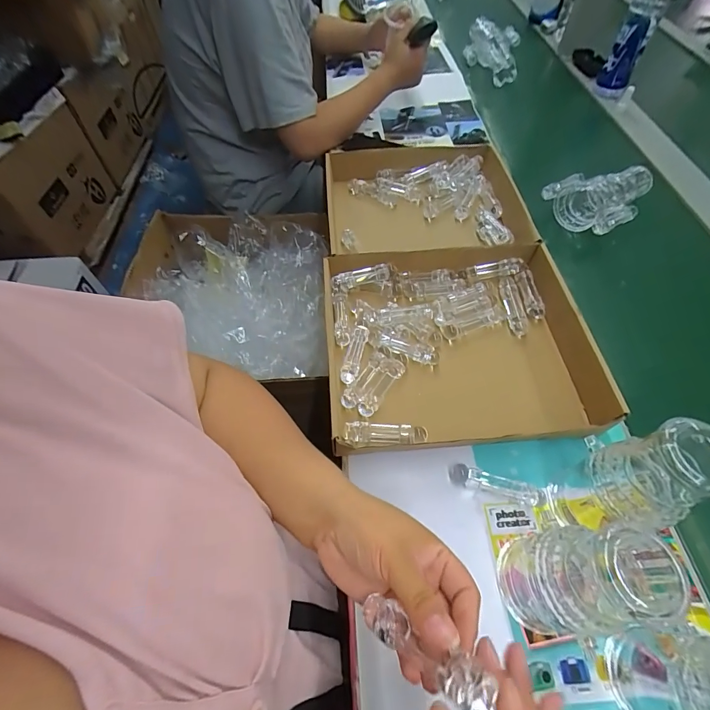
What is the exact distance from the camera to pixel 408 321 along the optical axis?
503mm

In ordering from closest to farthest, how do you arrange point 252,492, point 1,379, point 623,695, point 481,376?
point 1,379, point 252,492, point 623,695, point 481,376

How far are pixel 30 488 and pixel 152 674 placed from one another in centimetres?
10.6

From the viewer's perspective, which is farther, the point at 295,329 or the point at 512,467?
the point at 295,329

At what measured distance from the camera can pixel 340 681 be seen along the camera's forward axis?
38.1cm

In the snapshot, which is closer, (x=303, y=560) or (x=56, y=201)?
(x=303, y=560)

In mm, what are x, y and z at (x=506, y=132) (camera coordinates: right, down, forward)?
(419, -615, 1046)

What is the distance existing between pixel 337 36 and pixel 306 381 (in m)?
1.140

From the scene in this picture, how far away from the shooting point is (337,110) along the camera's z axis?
783 millimetres

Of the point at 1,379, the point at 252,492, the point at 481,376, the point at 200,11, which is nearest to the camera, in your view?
the point at 1,379

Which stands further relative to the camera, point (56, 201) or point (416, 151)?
point (56, 201)

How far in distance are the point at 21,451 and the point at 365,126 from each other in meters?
0.873

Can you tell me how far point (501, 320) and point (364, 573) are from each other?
38.7 centimetres

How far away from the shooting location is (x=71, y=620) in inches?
6.49

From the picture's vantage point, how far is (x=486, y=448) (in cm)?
44.4

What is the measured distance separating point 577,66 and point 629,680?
1.353 m

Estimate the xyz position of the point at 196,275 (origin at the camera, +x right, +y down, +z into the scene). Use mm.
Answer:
(-310, -155, 739)

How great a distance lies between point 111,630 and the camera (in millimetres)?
175

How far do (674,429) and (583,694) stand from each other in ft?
0.802

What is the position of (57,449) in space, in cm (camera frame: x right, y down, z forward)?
(-14.4, 4.6, 18.4)

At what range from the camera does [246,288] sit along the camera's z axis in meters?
0.694

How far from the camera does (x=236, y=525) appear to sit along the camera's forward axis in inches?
9.93

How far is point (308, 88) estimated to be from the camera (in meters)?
0.732
